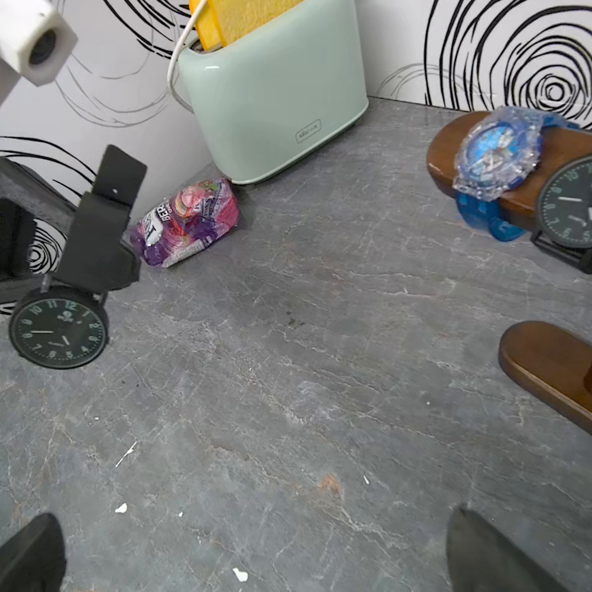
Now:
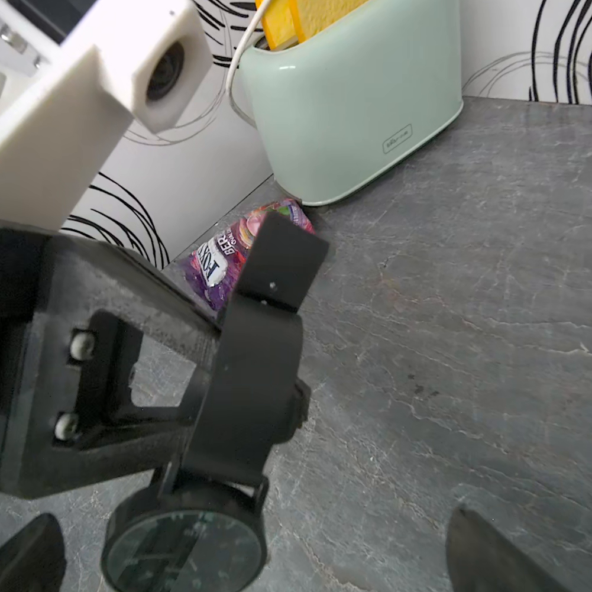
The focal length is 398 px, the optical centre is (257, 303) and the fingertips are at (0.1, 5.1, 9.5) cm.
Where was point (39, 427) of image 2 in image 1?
out of view
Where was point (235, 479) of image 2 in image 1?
[88, 290]
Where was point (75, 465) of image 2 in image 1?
out of view
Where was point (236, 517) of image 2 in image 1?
[88, 307]
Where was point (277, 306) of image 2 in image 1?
[116, 201]
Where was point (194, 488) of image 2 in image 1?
[63, 291]
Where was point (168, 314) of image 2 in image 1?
[46, 203]
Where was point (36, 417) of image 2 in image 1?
out of view
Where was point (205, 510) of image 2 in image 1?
[69, 299]
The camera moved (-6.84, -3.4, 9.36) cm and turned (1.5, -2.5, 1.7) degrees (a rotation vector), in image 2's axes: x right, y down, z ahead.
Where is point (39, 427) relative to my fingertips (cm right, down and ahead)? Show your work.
Match in image 1: out of view, so can't triangulate
Depth ≈ 10.3 cm
Right of the camera ≈ -5.6 cm
Down from the camera ≈ 3.0 cm
Offset = (right, down, depth) - fingertips = (-5.6, 3.0, 10.3) - (0.1, 5.1, 9.5) = (-5.7, -2.1, 0.8) cm
Between the fingers? no
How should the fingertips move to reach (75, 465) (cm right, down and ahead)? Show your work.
Match in image 1: out of view, so can't triangulate
Depth ≈ 10.7 cm
Right of the camera ≈ -4.9 cm
Down from the camera ≈ 4.1 cm
Offset = (right, down, depth) - fingertips = (-4.9, 4.1, 10.7) - (0.1, 5.1, 9.5) = (-5.0, -1.0, 1.2) cm
Between the fingers? maybe
